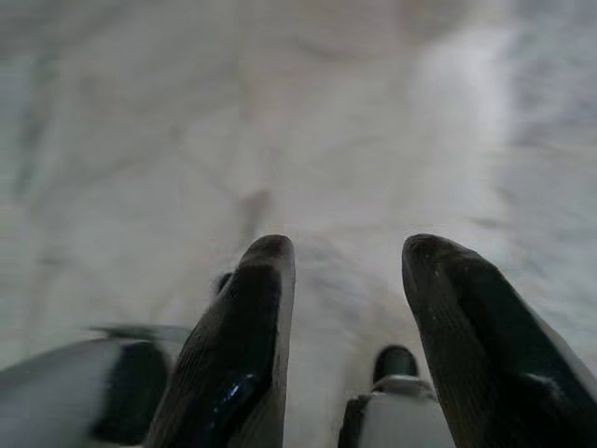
Prompt: Report the depth value at point <357, 318>. (Unit: inches)
Response: ~25 inches

Prompt: What's the range from the camera to point <234, 97> (inches)?
Response: ~32 inches

Prompt: Point <274, 212> and point <277, 291>: which of them is farther from the lens?
Response: Point <274, 212>

